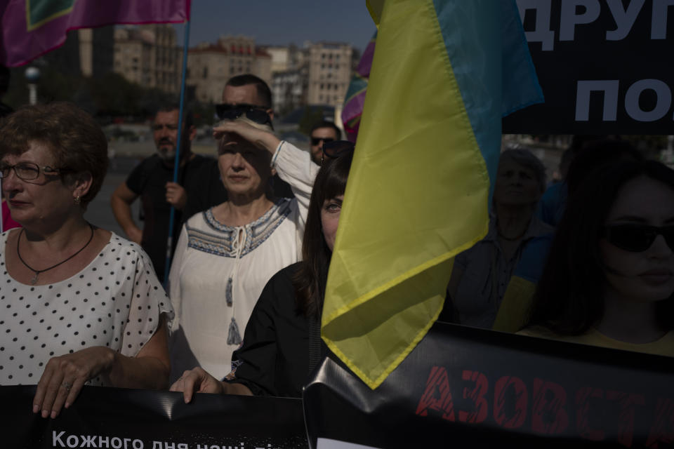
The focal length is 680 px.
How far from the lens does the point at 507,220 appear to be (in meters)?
3.65

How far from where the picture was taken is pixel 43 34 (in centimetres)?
416

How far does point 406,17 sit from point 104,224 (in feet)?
43.2

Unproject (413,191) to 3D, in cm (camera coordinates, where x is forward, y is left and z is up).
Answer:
(156, -18, 8)

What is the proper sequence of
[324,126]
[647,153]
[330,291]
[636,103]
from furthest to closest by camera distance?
[324,126], [647,153], [636,103], [330,291]

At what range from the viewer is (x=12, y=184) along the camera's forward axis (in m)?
2.26

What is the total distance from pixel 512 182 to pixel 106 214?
43.7 feet

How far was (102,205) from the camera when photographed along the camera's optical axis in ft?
56.4

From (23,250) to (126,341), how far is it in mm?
486

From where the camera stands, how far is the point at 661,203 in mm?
1777

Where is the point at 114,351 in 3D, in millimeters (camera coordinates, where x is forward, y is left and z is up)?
(2092, 685, -390)

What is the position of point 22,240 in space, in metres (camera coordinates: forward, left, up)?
(2.40, 1.11, -0.06)

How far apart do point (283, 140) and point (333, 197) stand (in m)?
1.16

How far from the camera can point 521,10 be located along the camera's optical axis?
2.20 m

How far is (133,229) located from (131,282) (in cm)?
264

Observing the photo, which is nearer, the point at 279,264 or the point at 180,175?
the point at 279,264

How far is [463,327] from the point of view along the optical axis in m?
1.71

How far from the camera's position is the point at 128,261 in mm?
2338

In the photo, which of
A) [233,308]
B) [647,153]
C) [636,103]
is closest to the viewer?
[636,103]

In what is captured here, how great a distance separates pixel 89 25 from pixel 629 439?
12.2ft

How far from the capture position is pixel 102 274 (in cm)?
229

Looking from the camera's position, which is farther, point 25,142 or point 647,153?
point 647,153

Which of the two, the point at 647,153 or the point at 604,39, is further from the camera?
the point at 647,153
